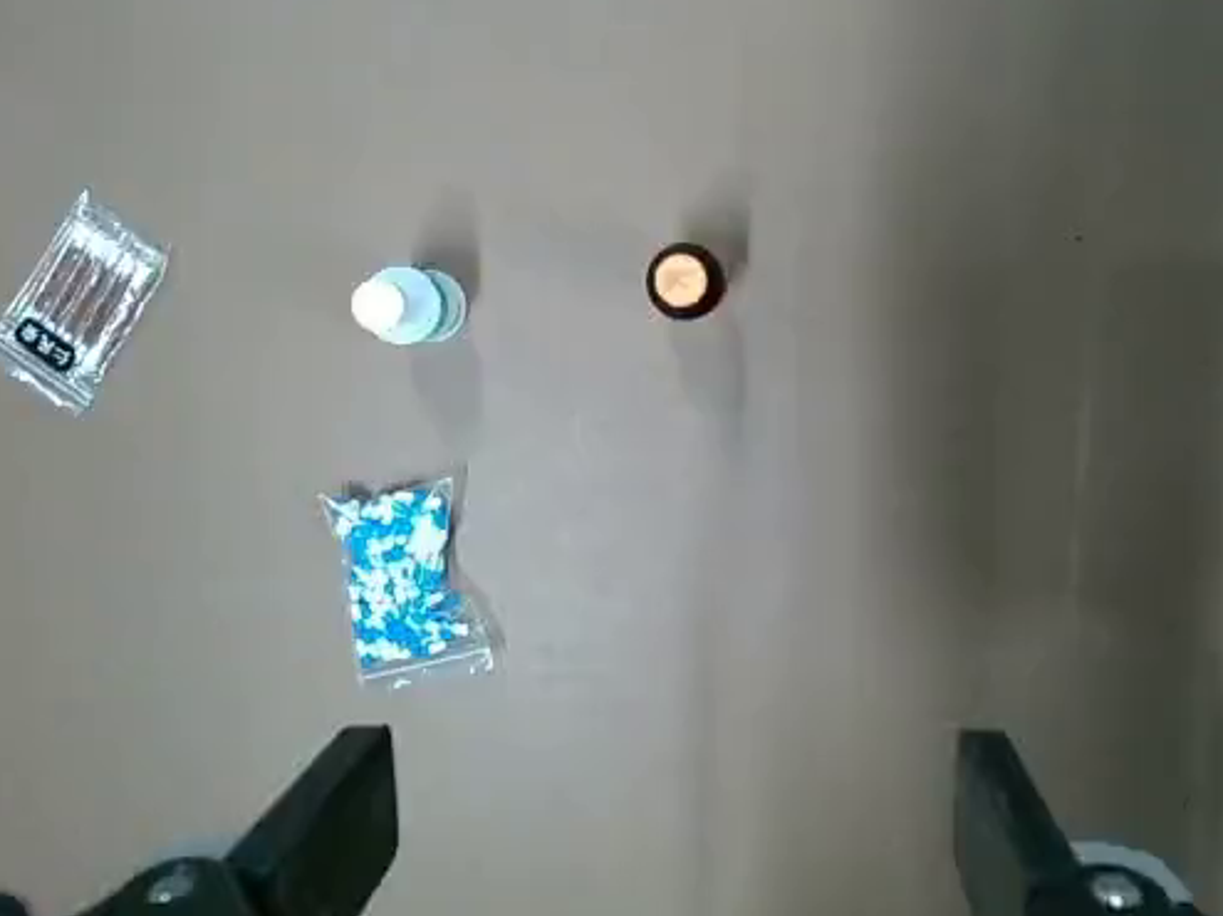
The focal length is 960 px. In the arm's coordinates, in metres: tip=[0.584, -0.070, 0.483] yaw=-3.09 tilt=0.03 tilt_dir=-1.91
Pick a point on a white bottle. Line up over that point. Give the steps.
White bottle: pixel (407, 308)
Where the gripper would land: (724, 437)
Gap right in the picture ≈ -0.179 m
Gap up in the picture ≈ 0.083 m
Picture right, in the arm's axes = (cos(yaw), sin(yaw)) = (cos(-3.09), sin(-3.09)) = (-0.999, -0.052)
Picture up, in the arm's axes = (-sin(yaw), cos(yaw)) = (0.052, -0.999)
Move = gap right × picture right + gap up × picture up = -0.179 × (-0.999, -0.052) + 0.083 × (0.052, -0.999) = (0.183, -0.074) m
Goal = tip + move = (0.584, -0.070) + (0.183, -0.074) = (0.767, -0.144) m
Length of the move = √(0.183² + (-0.074)²) = 0.197 m
Already lined up (within 0.02 m)? 0.197 ≥ 0.02, so no
